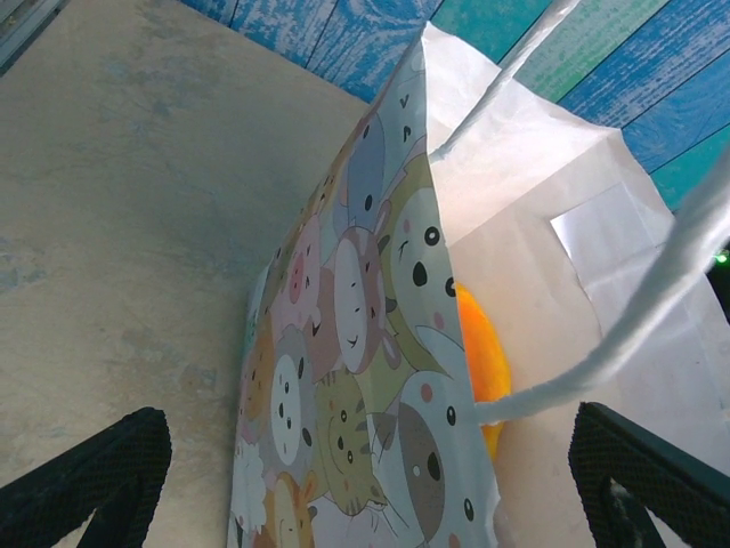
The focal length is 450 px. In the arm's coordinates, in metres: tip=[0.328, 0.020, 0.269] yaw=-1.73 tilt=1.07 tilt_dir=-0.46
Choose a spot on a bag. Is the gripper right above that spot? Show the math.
Bag: at (361, 448)
Spot straight below the gripper: (186, 496)
Error right in the image ≈ 0.026 m
Error up in the image ≈ 0.005 m
Image right, in the arm's axes = (cos(yaw), sin(yaw)) = (cos(-1.73), sin(-1.73)) = (-0.159, -0.987)
Image up, in the arm's axes = (-sin(yaw), cos(yaw)) = (0.987, -0.159)
Move = error right × image right + error up × image up = 0.026 × (-0.159, -0.987) + 0.005 × (0.987, -0.159) = (0.001, -0.026) m
Goal = tip + move = (0.328, 0.020) + (0.001, -0.026) = (0.329, -0.006) m
Distance to move = √(0.001² + (-0.026)²) = 0.026 m
Lined up (within 0.02 m)? 0.026 ≥ 0.02, so no
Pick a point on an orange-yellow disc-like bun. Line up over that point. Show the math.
Orange-yellow disc-like bun: at (487, 364)
Spot straight below the gripper: (186, 496)
Error right in the image ≈ 0.127 m
Error up in the image ≈ 0.062 m
Image right, in the arm's axes = (cos(yaw), sin(yaw)) = (cos(-1.73), sin(-1.73)) = (-0.159, -0.987)
Image up, in the arm's axes = (-sin(yaw), cos(yaw)) = (0.987, -0.159)
Move = error right × image right + error up × image up = 0.127 × (-0.159, -0.987) + 0.062 × (0.987, -0.159) = (0.041, -0.135) m
Goal = tip + move = (0.328, 0.020) + (0.041, -0.135) = (0.369, -0.115) m
Distance to move = √(0.041² + (-0.135)²) = 0.141 m
Already lined up (within 0.02 m)? 0.141 ≥ 0.02, so no
